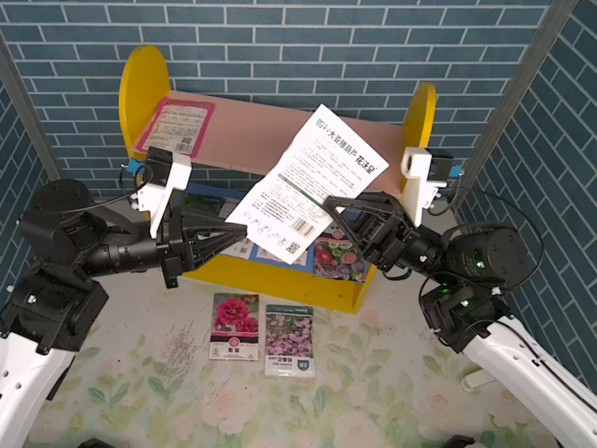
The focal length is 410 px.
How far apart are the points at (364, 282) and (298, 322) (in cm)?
18.7
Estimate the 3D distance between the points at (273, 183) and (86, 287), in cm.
23.8
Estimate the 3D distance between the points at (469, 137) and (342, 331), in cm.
63.7
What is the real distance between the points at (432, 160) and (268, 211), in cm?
19.2
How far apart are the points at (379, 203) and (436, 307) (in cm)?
15.3
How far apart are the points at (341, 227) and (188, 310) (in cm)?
59.8
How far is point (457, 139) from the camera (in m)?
1.123
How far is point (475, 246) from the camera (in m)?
0.450
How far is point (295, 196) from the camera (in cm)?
48.2
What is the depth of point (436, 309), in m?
0.515
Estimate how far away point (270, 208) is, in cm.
48.2
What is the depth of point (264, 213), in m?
0.483
